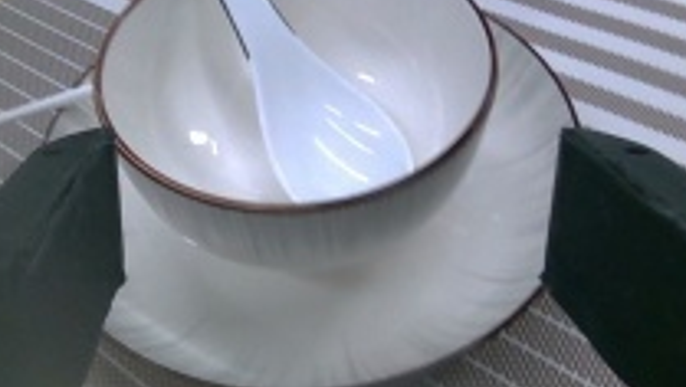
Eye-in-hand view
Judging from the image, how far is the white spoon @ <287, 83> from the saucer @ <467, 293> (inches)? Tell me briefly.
A straight line from the white spoon @ <287, 83> to the saucer @ <467, 293> would be 3.4 inches long.
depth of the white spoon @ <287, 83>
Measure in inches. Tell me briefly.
From where the picture was taken, the white spoon @ <287, 83> is about 9.1 inches away.
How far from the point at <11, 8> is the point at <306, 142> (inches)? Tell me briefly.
The straight-line distance between the point at <306, 142> and the point at <11, 8> is 8.3 inches.
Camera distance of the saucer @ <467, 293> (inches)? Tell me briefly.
The range from the camera to the saucer @ <467, 293> is 8.7 inches.
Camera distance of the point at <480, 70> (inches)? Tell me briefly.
The z-distance from the camera to the point at <480, 70> is 7.9 inches.
